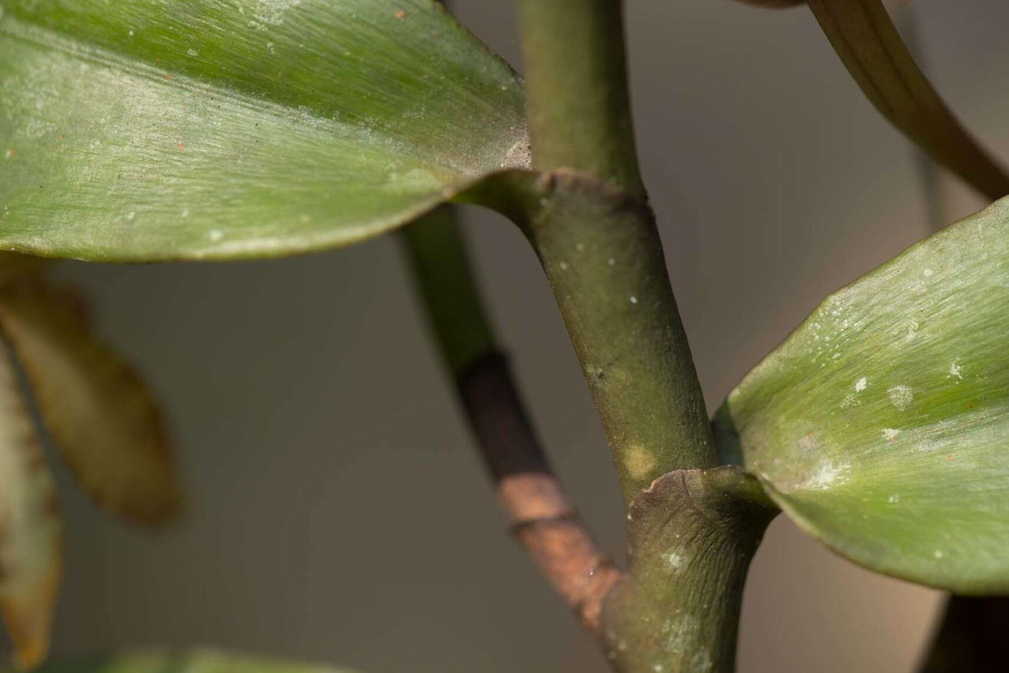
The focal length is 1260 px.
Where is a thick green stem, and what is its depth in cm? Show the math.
Pixel: (616, 318)
Edge pixels: (554, 173), (679, 470)
Size in pixels = √((679 - 554)² + (470 - 173)²) = 322 px
Physical size ≈ 3.8 cm
Depth = focal length × physical size / size in pixels = 1260 × 3.8 / 322 = 14.9 cm
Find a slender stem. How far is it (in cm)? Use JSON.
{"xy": [892, 68], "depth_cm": 17.6}
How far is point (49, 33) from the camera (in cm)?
16.4
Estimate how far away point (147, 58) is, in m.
0.161
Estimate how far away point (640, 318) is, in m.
0.150
